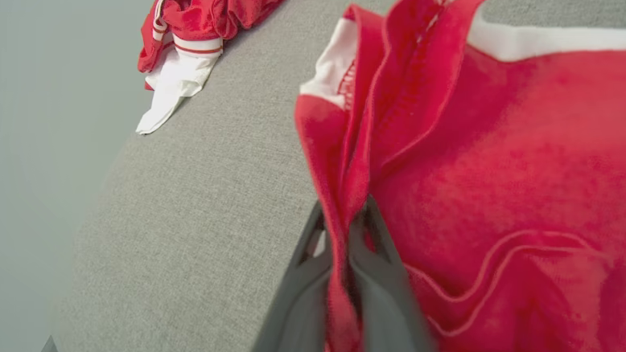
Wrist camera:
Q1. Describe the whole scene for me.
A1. Two dark gripper fingers hold a bunched-up fold of red fabric with white edging in the foreground. The fabric lies on a grey woven-looking surface, and a second crumpled red and white piece sits near the top left. A plain pale grey-green area fills the left side.

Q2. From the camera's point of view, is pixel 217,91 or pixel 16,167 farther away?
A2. Pixel 16,167 is the more distant one.

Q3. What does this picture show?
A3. A dark gripper pinching a fold of red fabric with white trim on a grey textured surface, with another red and white cloth item lying farther back.

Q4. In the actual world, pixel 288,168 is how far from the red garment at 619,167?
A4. Somewhere around 17.4 centimetres.

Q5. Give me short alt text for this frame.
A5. Gripper holding red and white fabric

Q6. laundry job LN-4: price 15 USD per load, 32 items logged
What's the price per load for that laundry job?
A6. 15 USD

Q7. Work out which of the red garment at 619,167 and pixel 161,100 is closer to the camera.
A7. That's the red garment at 619,167.

